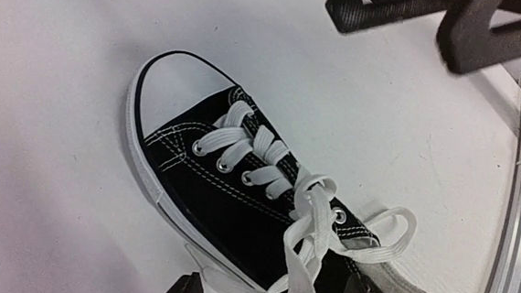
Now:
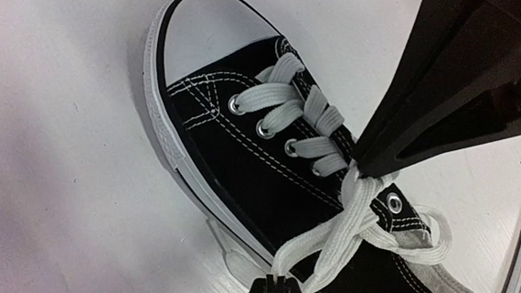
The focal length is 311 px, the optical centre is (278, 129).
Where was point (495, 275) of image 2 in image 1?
[476, 276]
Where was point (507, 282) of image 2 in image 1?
[490, 282]
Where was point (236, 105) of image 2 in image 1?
[199, 148]
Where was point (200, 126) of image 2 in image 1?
[172, 168]
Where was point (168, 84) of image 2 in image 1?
[145, 136]
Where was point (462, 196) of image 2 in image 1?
[432, 205]
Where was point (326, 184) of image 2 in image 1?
[279, 205]
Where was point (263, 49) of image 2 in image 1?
[219, 100]
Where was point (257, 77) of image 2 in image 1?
[214, 124]
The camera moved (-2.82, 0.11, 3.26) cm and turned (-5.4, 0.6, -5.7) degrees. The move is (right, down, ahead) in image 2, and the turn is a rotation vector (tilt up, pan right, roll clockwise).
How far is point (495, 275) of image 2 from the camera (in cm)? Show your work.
Same point in image 1: (476, 276)
Lens distortion: too large to triangulate
Estimated depth ≈ 22.5 cm
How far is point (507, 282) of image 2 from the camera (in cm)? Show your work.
Same point in image 1: (490, 282)
Lens distortion: too large to triangulate
Estimated depth ≈ 22.5 cm
